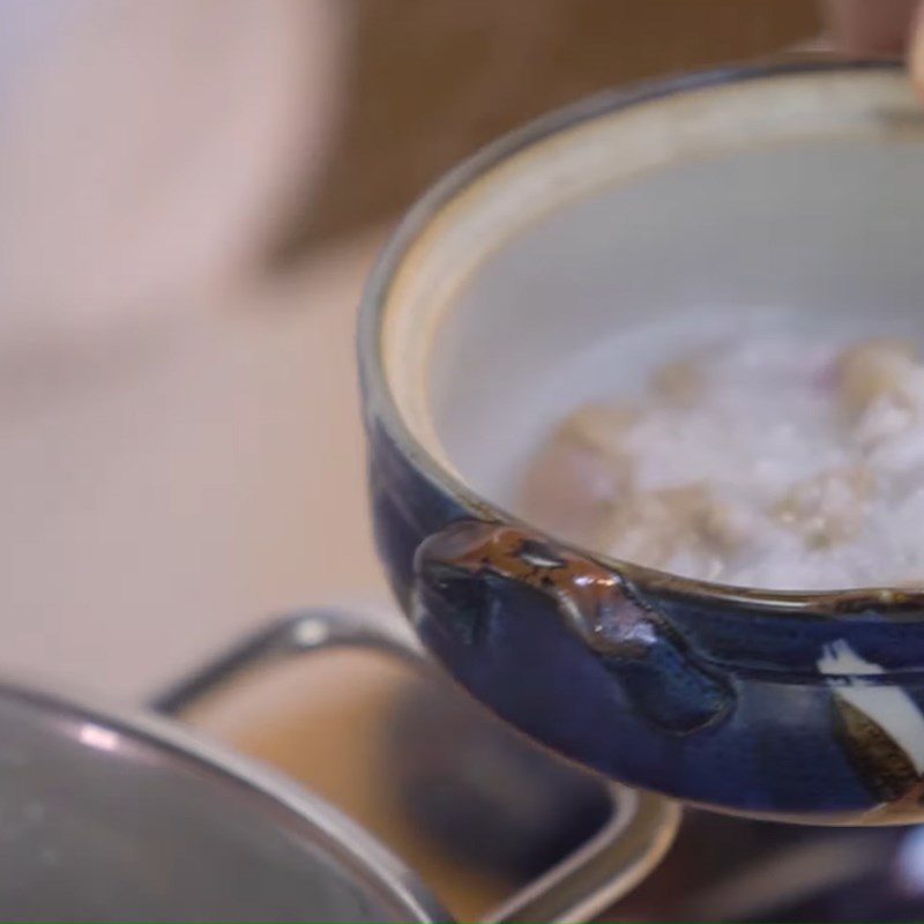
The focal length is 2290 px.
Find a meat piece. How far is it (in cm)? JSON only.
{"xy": [673, 527], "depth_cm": 49.9}
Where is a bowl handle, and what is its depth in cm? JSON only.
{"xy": [576, 603], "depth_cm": 42.7}
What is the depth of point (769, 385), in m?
0.565
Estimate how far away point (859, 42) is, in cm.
62.6
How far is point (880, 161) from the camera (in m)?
0.568
